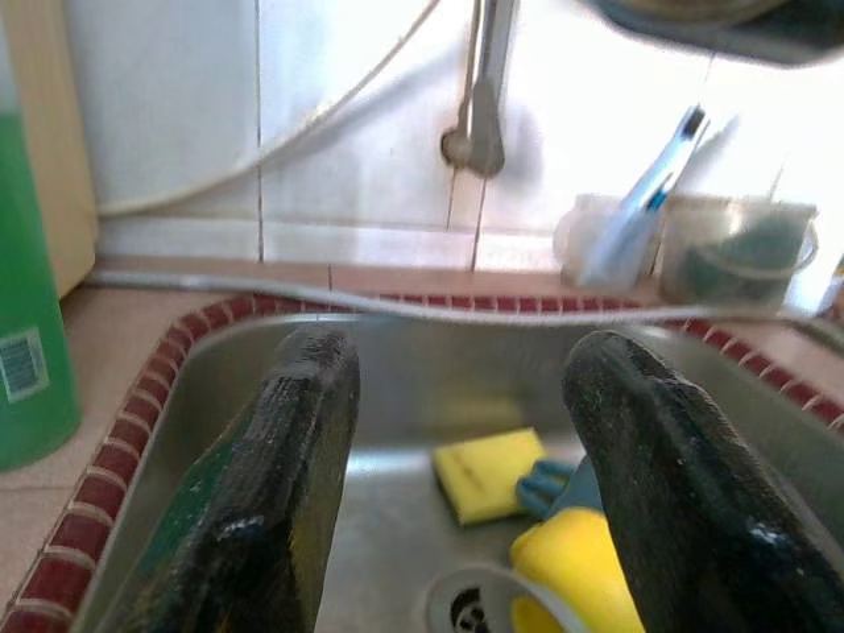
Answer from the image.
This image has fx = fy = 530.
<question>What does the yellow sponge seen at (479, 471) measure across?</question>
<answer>Best guess: 7.4 centimetres.</answer>
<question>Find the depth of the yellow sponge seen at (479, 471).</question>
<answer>The yellow sponge seen at (479, 471) sits about 43.9 centimetres away.</answer>
